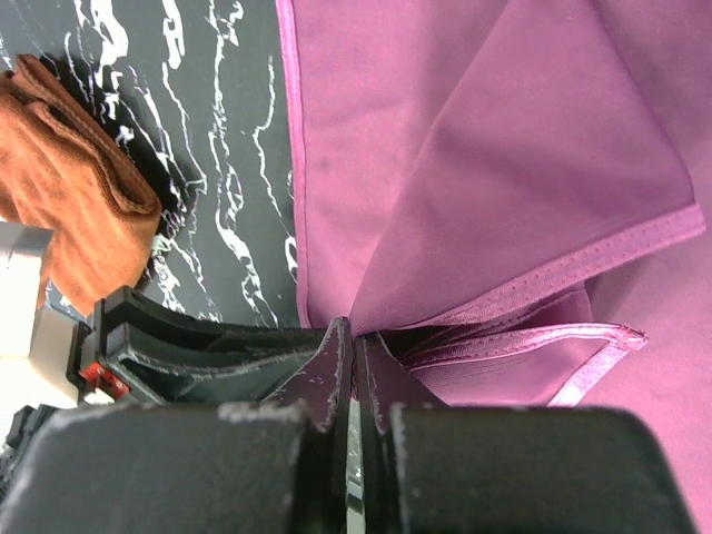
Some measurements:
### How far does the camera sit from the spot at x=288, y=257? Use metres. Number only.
0.259

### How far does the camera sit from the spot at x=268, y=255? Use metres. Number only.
0.266

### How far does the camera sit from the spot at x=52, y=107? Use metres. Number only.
0.269

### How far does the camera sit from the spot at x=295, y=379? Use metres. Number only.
0.091

